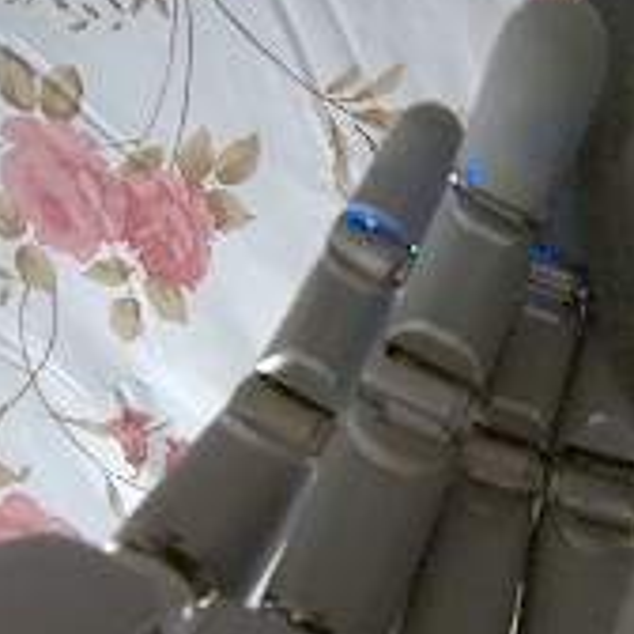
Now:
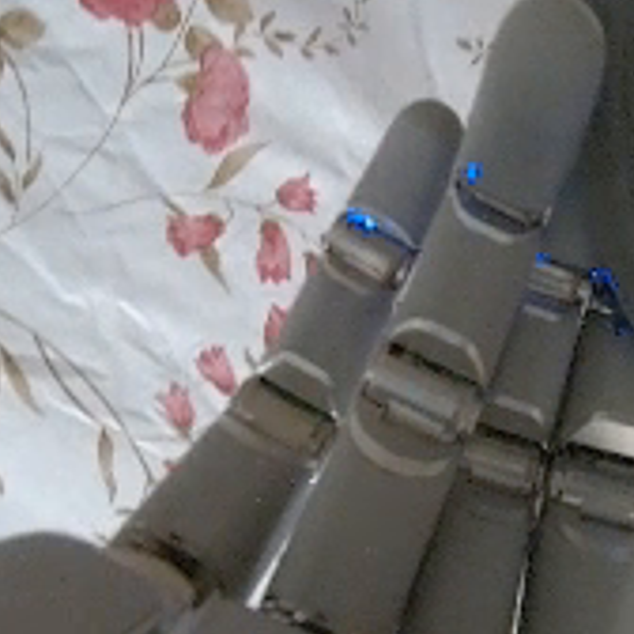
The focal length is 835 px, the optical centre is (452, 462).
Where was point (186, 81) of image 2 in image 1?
out of view
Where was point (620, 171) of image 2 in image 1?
moved
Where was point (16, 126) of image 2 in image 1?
out of view
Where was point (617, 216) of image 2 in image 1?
moved
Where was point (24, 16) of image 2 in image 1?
out of view
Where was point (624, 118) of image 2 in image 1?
moved
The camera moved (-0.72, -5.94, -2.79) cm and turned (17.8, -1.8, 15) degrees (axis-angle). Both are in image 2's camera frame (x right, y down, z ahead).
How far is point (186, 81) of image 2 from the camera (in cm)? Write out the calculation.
Same point in image 1: out of view, so can't triangulate
Depth ≈ 36.4 cm
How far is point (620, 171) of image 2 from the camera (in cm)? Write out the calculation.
Same point in image 1: it moved, so can't triangulate
Depth ≈ 11.4 cm
